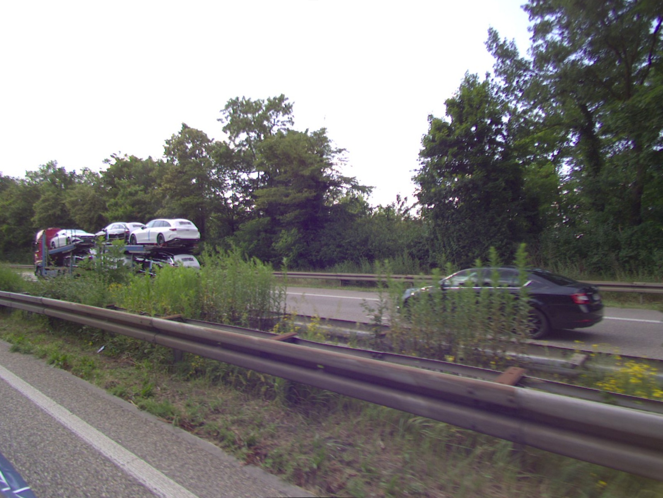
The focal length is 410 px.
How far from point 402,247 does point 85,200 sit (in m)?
36.8

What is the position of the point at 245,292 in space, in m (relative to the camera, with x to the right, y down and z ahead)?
(-1.17, 0.57, 5.56)

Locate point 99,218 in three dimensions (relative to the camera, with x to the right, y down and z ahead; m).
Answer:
(-24.45, -3.16, 42.61)

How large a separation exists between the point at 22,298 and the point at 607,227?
19.8m

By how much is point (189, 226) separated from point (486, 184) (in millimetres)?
14270

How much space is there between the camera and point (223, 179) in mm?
31391

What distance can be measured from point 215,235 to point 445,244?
1146cm

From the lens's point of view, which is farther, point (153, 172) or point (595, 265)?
point (153, 172)

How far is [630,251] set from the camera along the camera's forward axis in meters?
16.6

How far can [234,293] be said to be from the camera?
19.7ft

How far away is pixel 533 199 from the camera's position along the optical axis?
69.9 ft

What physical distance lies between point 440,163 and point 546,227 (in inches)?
248

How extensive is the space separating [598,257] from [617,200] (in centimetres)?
352

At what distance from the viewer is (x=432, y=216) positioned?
21.3 m

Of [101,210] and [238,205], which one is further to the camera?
[101,210]

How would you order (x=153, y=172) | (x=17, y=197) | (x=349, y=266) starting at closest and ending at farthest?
(x=349, y=266)
(x=153, y=172)
(x=17, y=197)

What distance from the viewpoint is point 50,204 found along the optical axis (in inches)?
1931

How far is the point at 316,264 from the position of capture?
26.5 meters

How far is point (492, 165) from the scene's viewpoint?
1959cm

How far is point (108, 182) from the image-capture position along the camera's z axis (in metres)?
44.8

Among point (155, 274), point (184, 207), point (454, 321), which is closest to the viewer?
point (155, 274)

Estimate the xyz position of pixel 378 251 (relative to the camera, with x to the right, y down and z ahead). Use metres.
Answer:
(2.65, 0.15, 23.47)

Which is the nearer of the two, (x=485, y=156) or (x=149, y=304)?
(x=149, y=304)
